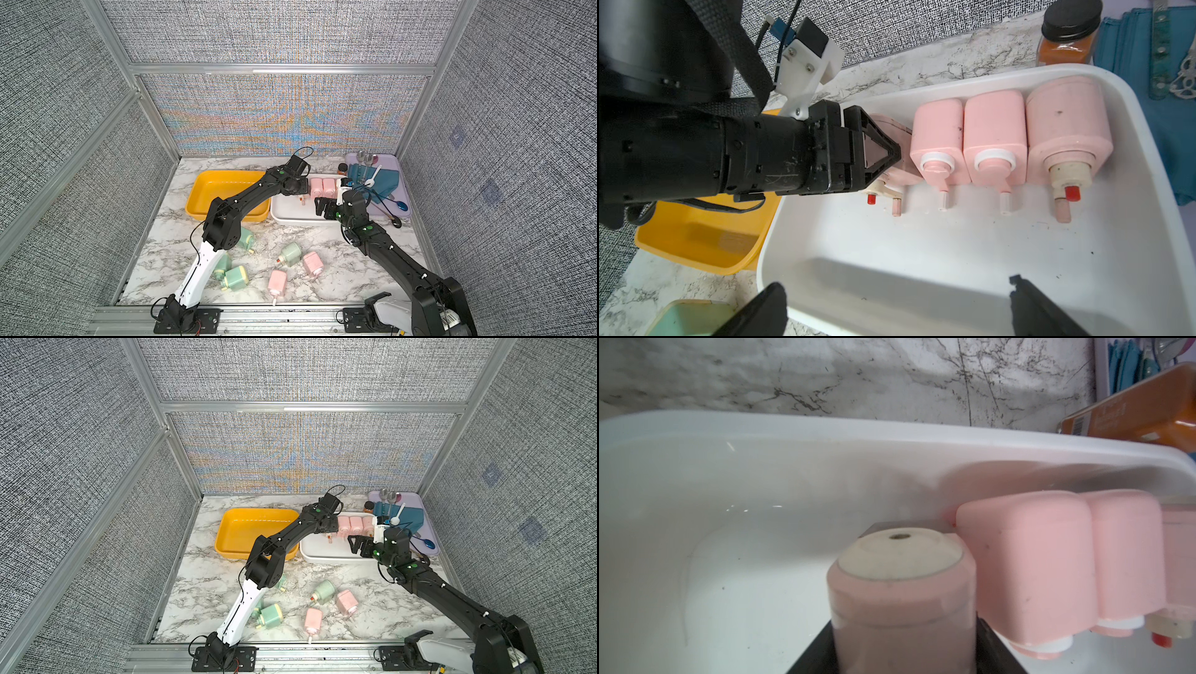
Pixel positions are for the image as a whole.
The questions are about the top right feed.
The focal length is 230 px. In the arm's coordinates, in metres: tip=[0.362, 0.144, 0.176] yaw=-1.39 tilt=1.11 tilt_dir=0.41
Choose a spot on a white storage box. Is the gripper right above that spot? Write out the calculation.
White storage box: pixel (932, 252)
Where the gripper would land: (967, 319)
Error right in the image ~ -0.030 m
Error up in the image ~ 0.061 m
Image right, in the arm's axes = (cos(yaw), sin(yaw)) = (cos(-1.39), sin(-1.39)) = (0.180, -0.984)
Image up, in the arm's axes = (-sin(yaw), cos(yaw)) = (0.984, 0.180)
Move = error right * image right + error up * image up = -0.030 * (0.180, -0.984) + 0.061 * (0.984, 0.180) = (0.055, 0.040) m
New position = tip + move = (0.362, 0.144) + (0.055, 0.040) = (0.417, 0.184) m
Length of the move = sqrt(0.055**2 + 0.040**2) = 0.068 m
Lined up (within 0.02 m)? 0.068 >= 0.02, so no
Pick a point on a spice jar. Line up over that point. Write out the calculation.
Spice jar: pixel (1069, 31)
Where the gripper would land: (967, 319)
Error right in the image ~ 0.135 m
Error up in the image ~ 0.195 m
Image right, in the arm's axes = (cos(yaw), sin(yaw)) = (cos(-1.39), sin(-1.39)) = (0.180, -0.984)
Image up, in the arm's axes = (-sin(yaw), cos(yaw)) = (0.984, 0.180)
Move = error right * image right + error up * image up = 0.135 * (0.180, -0.984) + 0.195 * (0.984, 0.180) = (0.216, -0.098) m
New position = tip + move = (0.362, 0.144) + (0.216, -0.098) = (0.578, 0.046) m
Length of the move = sqrt(0.216**2 + (-0.098)**2) = 0.237 m
Lined up before moving (within 0.02 m)? 0.237 >= 0.02, so no
